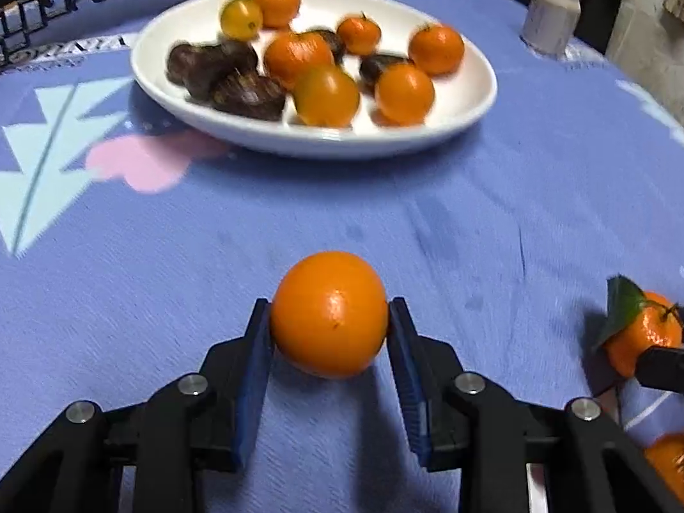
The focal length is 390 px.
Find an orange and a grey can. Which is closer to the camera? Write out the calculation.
Orange: at (330, 307), depth ≈ 10.3 cm
Grey can: at (553, 13), depth ≈ 37.6 cm
Comparison: 10.3 < 37.6
Answer: orange
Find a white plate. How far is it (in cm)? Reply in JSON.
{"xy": [187, 16], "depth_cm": 27.9}
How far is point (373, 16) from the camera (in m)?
0.336
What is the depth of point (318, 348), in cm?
10.1
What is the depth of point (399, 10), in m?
0.330
